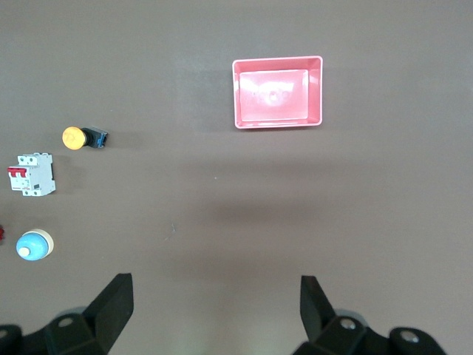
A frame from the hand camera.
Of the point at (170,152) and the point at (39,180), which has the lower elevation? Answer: It's the point at (170,152).
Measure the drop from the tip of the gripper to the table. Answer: The drop is 40.3 cm.
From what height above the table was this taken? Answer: It's 55.1 cm up.
